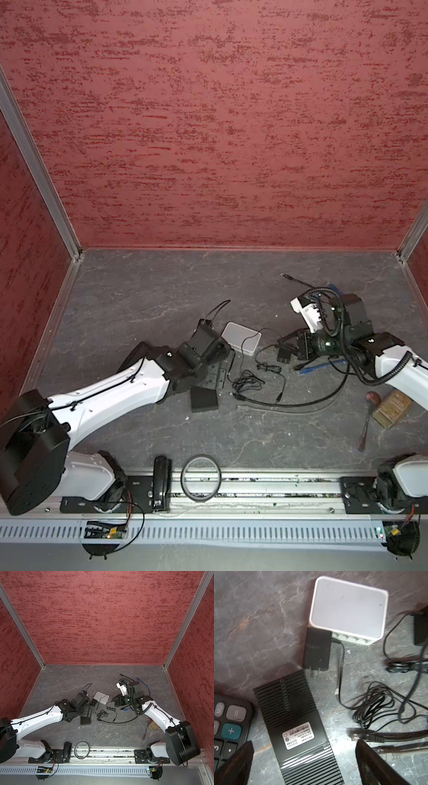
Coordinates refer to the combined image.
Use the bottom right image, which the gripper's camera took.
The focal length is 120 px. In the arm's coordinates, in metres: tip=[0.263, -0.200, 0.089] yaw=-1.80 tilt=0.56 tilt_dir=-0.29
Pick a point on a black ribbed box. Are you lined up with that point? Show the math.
Black ribbed box: at (297, 729)
Where the gripper would land: (301, 726)
Offset right in the picture ≈ -0.004 m
Offset up in the picture ≈ -0.003 m
Picture right, in the arm's axes = (cos(yaw), sin(yaw)) = (cos(-1.80), sin(-1.80)) = (-0.227, -0.974)
Picture up, in the arm's axes = (-sin(yaw), cos(yaw)) = (0.974, -0.227)
Move = offset right · picture right + offset up · picture up = -0.004 · (-0.227, -0.974) + (-0.003) · (0.974, -0.227) = (-0.002, 0.005) m
Target = tip + move = (0.263, -0.200) + (-0.002, 0.005) = (0.261, -0.195) m
Distance to move = √((-0.002)² + 0.005²) = 0.005 m
Lined up (within 0.02 m)? 0.005 < 0.02, so yes
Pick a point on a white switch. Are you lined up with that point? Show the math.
White switch: at (348, 608)
Where the gripper would land: (301, 726)
Offset right in the picture ≈ 0.065 m
Offset up in the picture ≈ 0.145 m
Picture right, in the arm's axes = (cos(yaw), sin(yaw)) = (cos(-1.80), sin(-1.80)) = (-0.227, -0.974)
Picture up, in the arm's axes = (-sin(yaw), cos(yaw)) = (0.974, -0.227)
Move = offset right · picture right + offset up · picture up = 0.065 · (-0.227, -0.974) + 0.145 · (0.974, -0.227) = (0.126, -0.096) m
Target = tip + move = (0.263, -0.200) + (0.126, -0.096) = (0.389, -0.296) m
Distance to move = √(0.126² + (-0.096)²) = 0.158 m
Lined up (within 0.02 m)? 0.158 ≥ 0.02, so no
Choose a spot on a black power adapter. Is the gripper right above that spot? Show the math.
Black power adapter: at (317, 649)
Where the gripper would land: (301, 726)
Offset right in the picture ≈ 0.022 m
Offset up in the picture ≈ 0.090 m
Picture right, in the arm's axes = (cos(yaw), sin(yaw)) = (cos(-1.80), sin(-1.80)) = (-0.227, -0.974)
Picture up, in the arm's axes = (-sin(yaw), cos(yaw)) = (0.974, -0.227)
Move = offset right · picture right + offset up · picture up = 0.022 · (-0.227, -0.974) + 0.090 · (0.974, -0.227) = (0.083, -0.042) m
Target = tip + move = (0.263, -0.200) + (0.083, -0.042) = (0.346, -0.242) m
Distance to move = √(0.083² + (-0.042)²) = 0.093 m
Lined up (within 0.02 m)? 0.093 ≥ 0.02, so no
